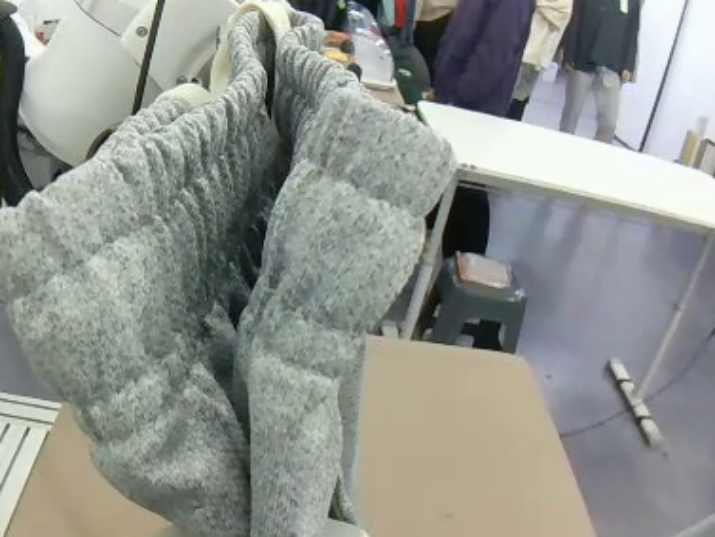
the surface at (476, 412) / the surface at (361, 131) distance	780 mm.
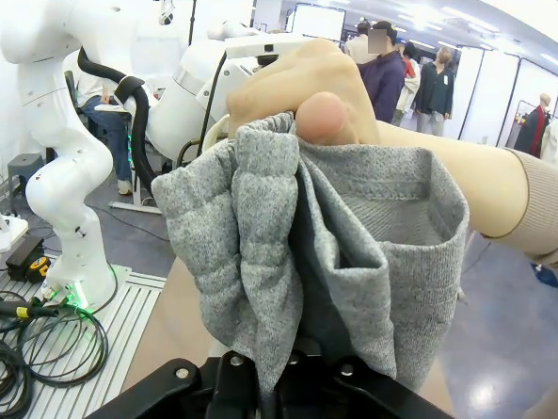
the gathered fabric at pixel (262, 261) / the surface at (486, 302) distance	2564 mm.
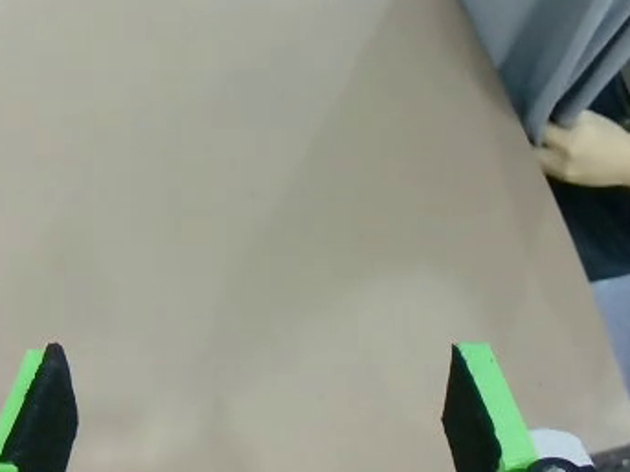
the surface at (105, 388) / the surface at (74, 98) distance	207 mm.
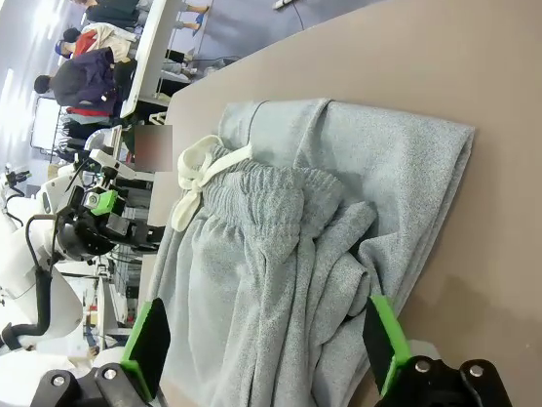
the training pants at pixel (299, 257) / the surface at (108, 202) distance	321 mm.
